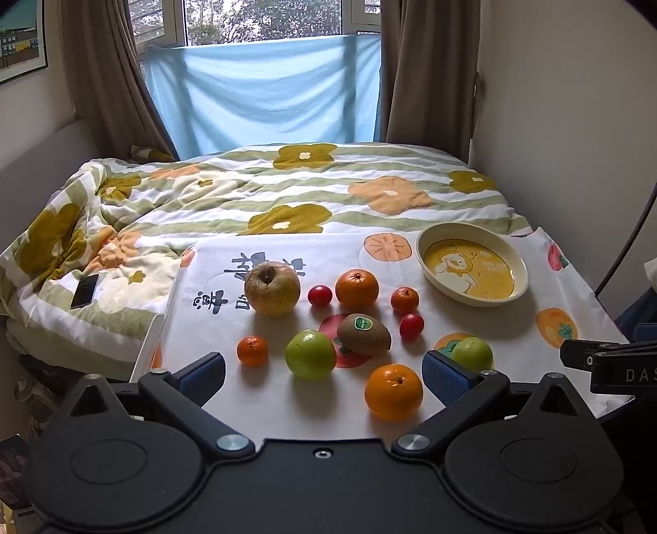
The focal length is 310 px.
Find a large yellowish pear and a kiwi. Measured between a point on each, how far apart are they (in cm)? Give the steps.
Large yellowish pear: at (271, 288), depth ~ 37.2 cm
Kiwi: at (364, 333), depth ~ 34.7 cm
Offset across the image ~ 12.1 cm
Depth offset = 37.2 - 34.7 = 2.5 cm
Straight-line distance = sqrt(offset across the image**2 + depth offset**2) = sqrt(12.1**2 + 2.5**2) = 12.4 cm
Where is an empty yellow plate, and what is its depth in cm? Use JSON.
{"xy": [521, 267], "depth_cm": 43.5}
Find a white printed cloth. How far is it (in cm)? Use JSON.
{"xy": [279, 403], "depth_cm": 31.9}
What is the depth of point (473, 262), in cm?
47.7
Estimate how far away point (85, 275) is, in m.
0.76
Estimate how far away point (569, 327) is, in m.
0.37
